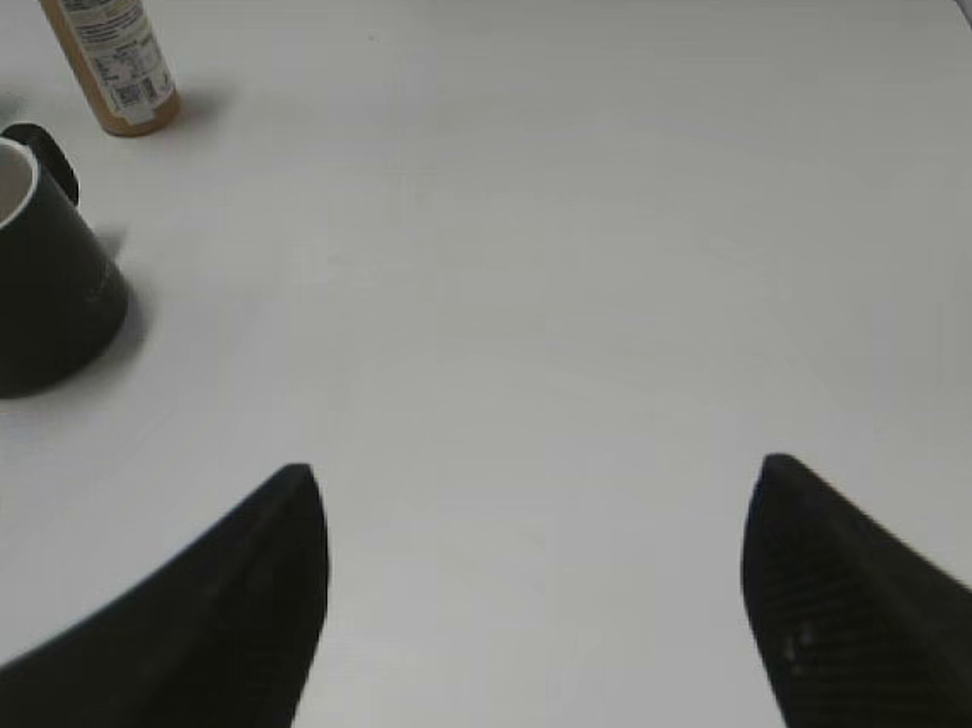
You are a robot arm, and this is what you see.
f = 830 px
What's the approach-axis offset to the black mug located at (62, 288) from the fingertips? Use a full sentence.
Ignoring sideways offset, the black mug located at (62, 288) is ahead of the fingertips along the gripper's pointing direction by 10.2 inches.
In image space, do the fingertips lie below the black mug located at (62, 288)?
Yes.
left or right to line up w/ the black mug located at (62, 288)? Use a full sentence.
Compared with the jaws, the black mug located at (62, 288) is off to the left.
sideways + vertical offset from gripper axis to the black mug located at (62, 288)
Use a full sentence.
To center the black mug located at (62, 288) on the tool axis, the gripper moves 8.2 inches left and 2.2 inches down.
